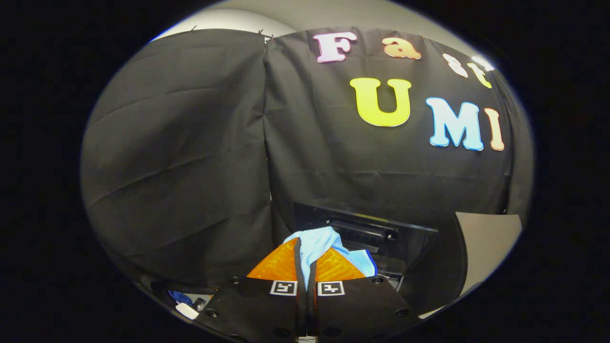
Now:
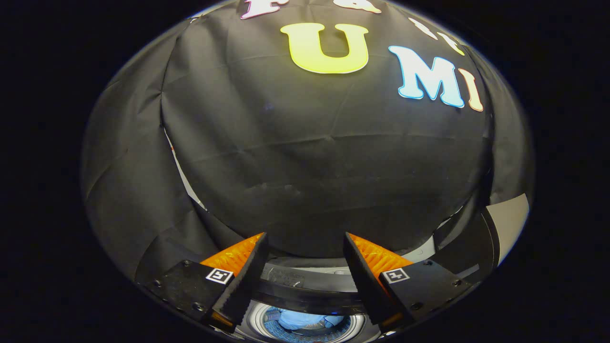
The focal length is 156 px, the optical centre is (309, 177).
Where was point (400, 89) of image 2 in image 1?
[431, 139]
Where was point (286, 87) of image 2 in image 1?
[354, 134]
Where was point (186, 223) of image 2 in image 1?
[260, 213]
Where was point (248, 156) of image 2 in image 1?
[321, 177]
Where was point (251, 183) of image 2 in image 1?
[318, 196]
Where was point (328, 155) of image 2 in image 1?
[375, 184]
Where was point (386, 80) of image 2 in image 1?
[421, 131]
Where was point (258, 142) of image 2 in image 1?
[330, 168]
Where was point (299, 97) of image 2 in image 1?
[361, 142]
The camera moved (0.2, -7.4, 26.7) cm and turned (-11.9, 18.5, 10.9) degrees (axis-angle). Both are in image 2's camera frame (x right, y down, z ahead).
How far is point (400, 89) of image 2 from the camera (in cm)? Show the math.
Same point in image 1: (431, 139)
Lens distortion: too large to triangulate
Depth ≈ 42.5 cm
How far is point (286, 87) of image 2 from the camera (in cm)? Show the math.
Same point in image 1: (354, 134)
Lens distortion: too large to triangulate
Depth ≈ 44.2 cm
